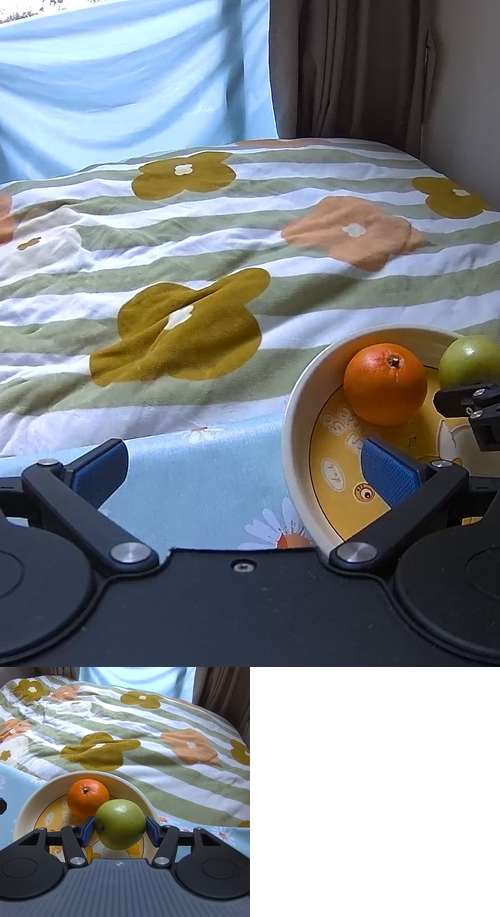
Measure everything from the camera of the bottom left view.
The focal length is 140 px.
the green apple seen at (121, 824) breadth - 4.7 centimeters.
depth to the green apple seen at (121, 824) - 11.9 centimeters.
